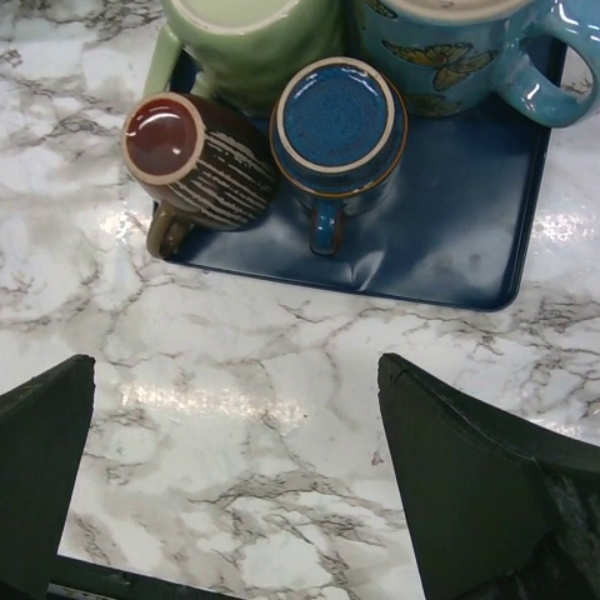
The blue mug at 339,121 lies at roughly 21.0 cm from the camera.
Centering the tool tip on the green mug at 246,44 calls for a sideways translation of 0.4 cm to the right.
Relative to my fingers, the blue mug at 339,121 is on my right.
